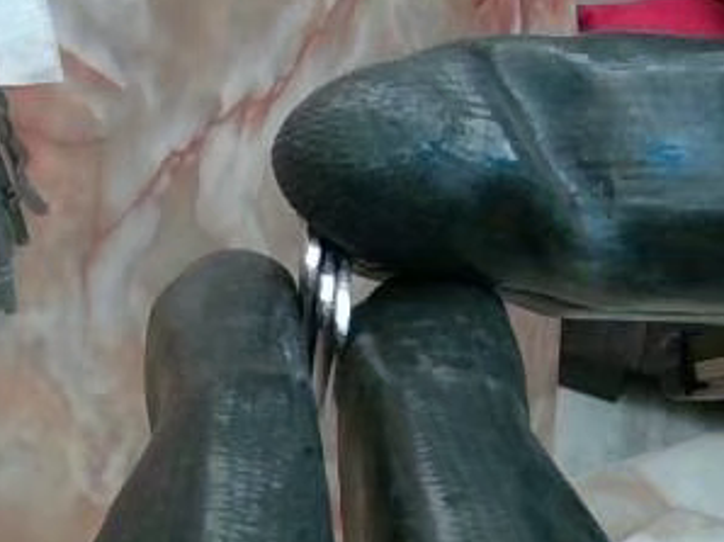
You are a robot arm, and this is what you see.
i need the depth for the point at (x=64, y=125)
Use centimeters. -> ~37.8 centimetres
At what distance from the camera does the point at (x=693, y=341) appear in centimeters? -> ~16.5 centimetres
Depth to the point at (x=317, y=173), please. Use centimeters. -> ~9.4 centimetres
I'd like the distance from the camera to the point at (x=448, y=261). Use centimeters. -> ~9.8 centimetres
